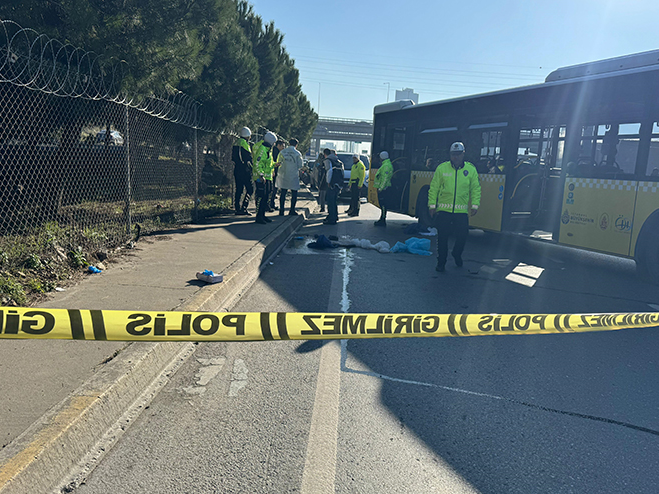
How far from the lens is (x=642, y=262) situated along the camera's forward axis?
25.8 ft

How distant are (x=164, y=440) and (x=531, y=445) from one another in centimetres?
220

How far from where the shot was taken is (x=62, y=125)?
29.8 feet

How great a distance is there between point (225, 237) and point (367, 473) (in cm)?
737

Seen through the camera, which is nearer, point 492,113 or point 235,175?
point 492,113

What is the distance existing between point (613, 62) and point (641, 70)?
1.04 metres

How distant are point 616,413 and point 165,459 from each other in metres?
2.98

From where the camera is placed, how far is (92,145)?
10.5 metres

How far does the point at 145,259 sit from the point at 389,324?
201 inches

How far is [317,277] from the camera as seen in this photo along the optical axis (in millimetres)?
7824

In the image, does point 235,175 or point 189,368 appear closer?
point 189,368

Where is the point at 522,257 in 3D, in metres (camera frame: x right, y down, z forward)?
(3.72, 0.20, 10.27)

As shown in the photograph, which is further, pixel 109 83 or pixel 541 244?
pixel 541 244

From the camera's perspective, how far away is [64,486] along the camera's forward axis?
2746 mm

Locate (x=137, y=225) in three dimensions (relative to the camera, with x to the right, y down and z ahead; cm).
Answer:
(-314, -35, 889)

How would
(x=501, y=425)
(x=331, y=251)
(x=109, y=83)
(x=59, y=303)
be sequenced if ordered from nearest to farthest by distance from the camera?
1. (x=501, y=425)
2. (x=59, y=303)
3. (x=109, y=83)
4. (x=331, y=251)

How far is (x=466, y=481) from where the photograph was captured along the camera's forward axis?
2843 millimetres

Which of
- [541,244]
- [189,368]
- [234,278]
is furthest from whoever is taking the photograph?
[541,244]

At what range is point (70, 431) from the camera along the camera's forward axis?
2.92 metres

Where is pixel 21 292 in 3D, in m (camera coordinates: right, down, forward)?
(-2.99, 0.44, 5.31)

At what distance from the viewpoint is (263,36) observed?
23602 millimetres

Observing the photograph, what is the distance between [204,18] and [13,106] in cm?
356

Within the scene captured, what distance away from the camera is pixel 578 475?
9.54ft
